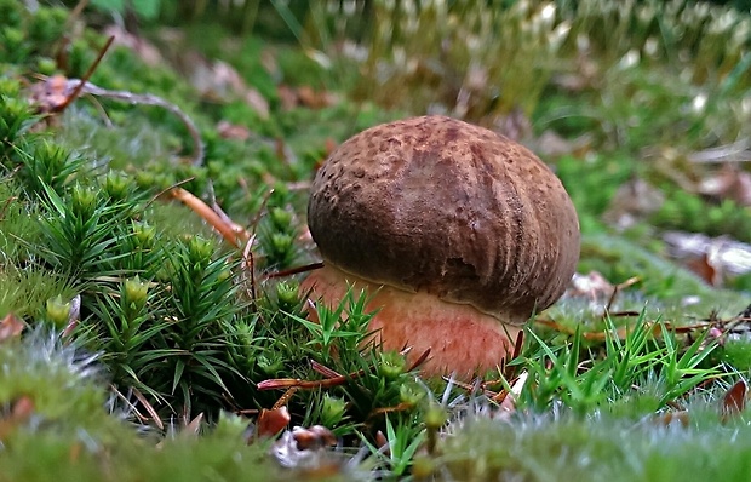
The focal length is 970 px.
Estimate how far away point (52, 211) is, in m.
0.20
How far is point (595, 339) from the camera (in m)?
0.23
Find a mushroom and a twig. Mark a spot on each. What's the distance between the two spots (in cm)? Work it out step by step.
Mushroom: pixel (441, 239), depth ~ 19.6 cm
Twig: pixel (145, 102), depth ~ 27.5 cm
Difference in the image plane ~ 8.7 cm
Depth difference = 27.5 - 19.6 = 7.9 cm
Total distance = sqrt(difference in the image plane**2 + depth difference**2) = sqrt(8.7**2 + 7.9**2) = 11.8 cm
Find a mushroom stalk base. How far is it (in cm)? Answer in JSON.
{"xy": [423, 323], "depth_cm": 20.2}
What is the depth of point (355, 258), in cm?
20.3
